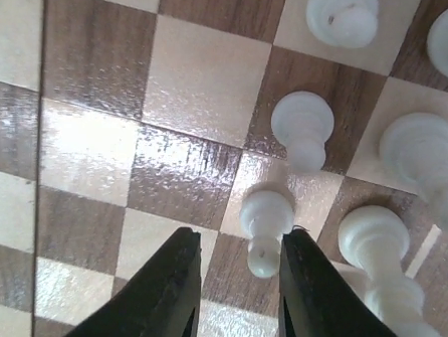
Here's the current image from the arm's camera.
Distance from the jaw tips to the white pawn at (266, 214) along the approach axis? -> 18 mm
